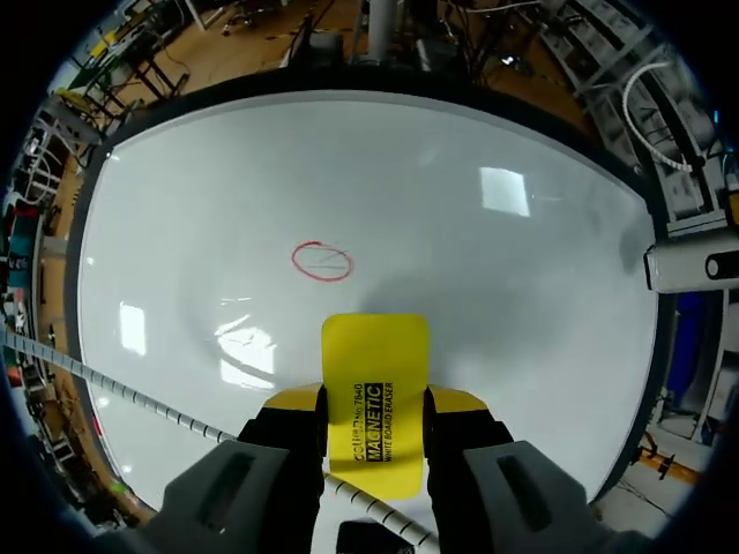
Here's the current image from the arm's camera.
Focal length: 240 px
- Work out how far the yellow eraser @ [372, 394] is from the surface at [361, 412].
- 1.0 centimeters
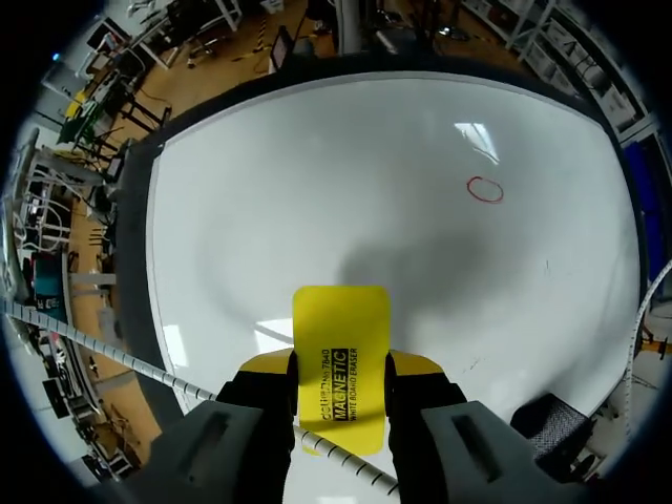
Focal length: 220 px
- Work out how far the eraser @ [342, 332] is from the surface at [476, 231].
A: 32.4 centimeters B: 48.2 centimeters C: 14.7 centimeters D: 21.8 centimeters
- C: 14.7 centimeters
